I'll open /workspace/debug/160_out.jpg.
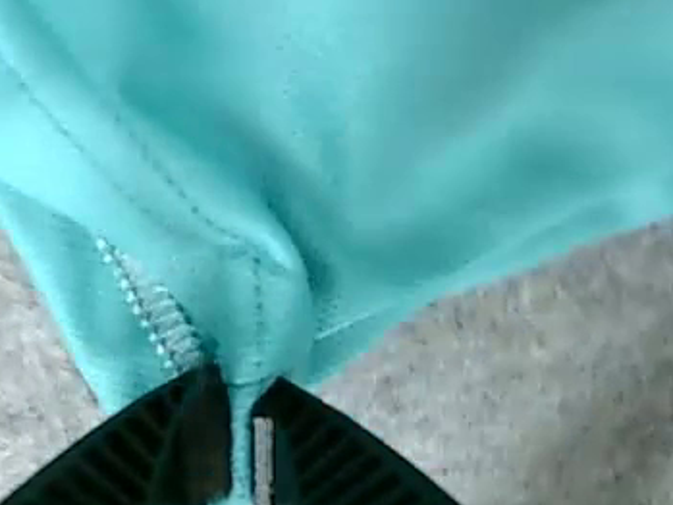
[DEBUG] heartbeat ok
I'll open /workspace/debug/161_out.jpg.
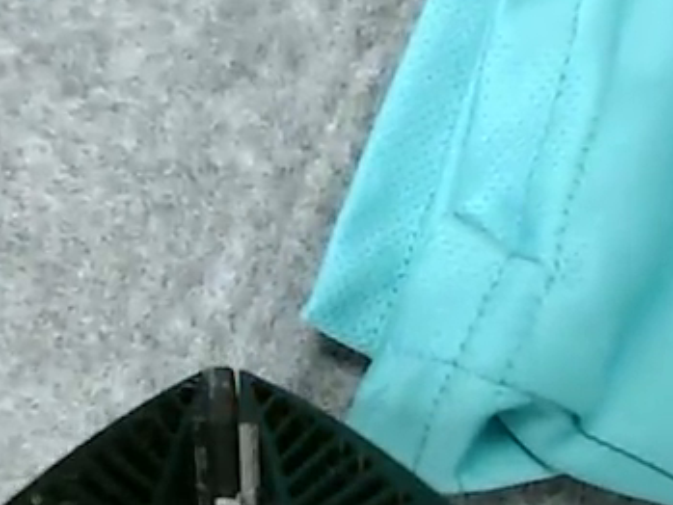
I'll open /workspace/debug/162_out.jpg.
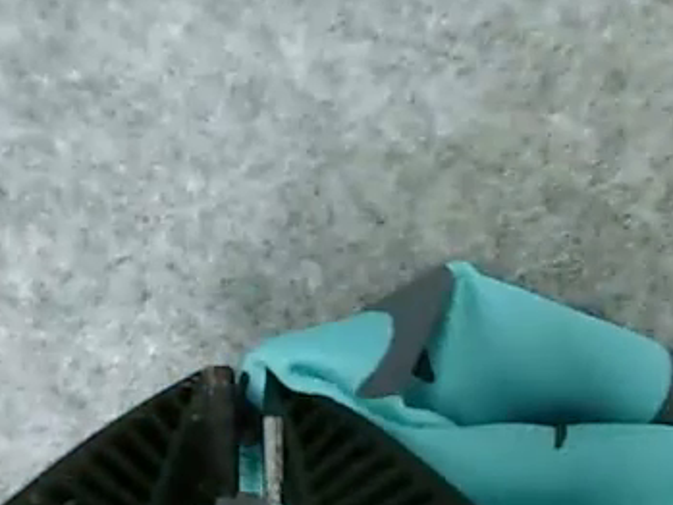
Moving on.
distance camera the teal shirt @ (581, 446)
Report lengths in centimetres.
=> 12.7 centimeters
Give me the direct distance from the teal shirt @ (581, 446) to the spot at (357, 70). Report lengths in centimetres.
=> 6.1 centimeters
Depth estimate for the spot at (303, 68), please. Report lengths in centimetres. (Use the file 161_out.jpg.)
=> 13.8 centimeters
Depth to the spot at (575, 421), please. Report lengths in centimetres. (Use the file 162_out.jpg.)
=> 12.8 centimeters
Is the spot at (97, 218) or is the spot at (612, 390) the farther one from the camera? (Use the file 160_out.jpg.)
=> The spot at (612, 390)
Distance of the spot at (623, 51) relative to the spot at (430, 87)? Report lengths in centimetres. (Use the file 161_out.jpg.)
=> 2.7 centimeters
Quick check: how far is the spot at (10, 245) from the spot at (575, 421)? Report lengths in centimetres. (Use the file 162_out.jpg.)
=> 8.4 centimeters
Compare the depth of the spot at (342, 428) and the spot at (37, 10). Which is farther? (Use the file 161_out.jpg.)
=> The spot at (37, 10)
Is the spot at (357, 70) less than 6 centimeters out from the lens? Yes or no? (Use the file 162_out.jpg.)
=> No
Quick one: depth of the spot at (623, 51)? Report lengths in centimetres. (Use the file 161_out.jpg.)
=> 12.5 centimeters
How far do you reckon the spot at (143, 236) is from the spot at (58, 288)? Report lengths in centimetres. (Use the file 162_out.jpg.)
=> 1.4 centimeters
